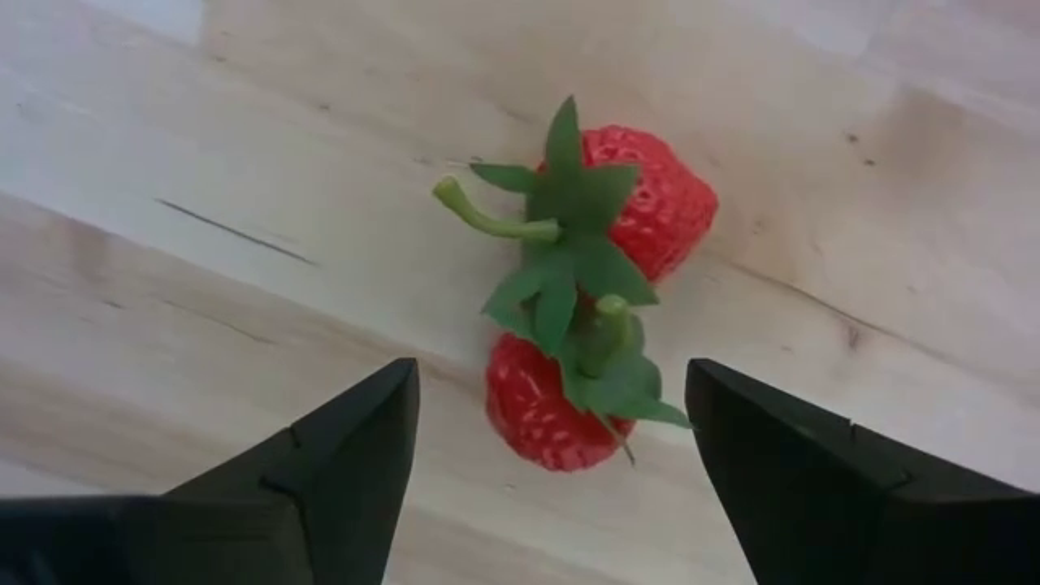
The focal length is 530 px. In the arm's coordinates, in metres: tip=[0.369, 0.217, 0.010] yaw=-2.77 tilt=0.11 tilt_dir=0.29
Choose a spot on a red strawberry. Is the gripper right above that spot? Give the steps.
Red strawberry: at (554, 436)
Spot straight below the gripper: (568, 377)
Error right in the picture ≈ -0.002 m
Error up in the picture ≈ -0.005 m
Picture right, in the arm's axes = (cos(yaw), sin(yaw)) = (cos(-2.77), sin(-2.77)) = (-0.932, -0.363)
Picture up, in the arm's axes = (-sin(yaw), cos(yaw)) = (0.363, -0.932)
Move = error right × picture right + error up × picture up = -0.002 × (-0.932, -0.363) + (-0.005) × (0.363, -0.932) = (0.000, 0.005) m
Target = tip + move = (0.369, 0.217) + (0.000, 0.005) = (0.369, 0.222) m
Distance to move = √(0.000² + 0.005²) = 0.005 m
Lined up (within 0.02 m)? 0.005 < 0.02, so yes
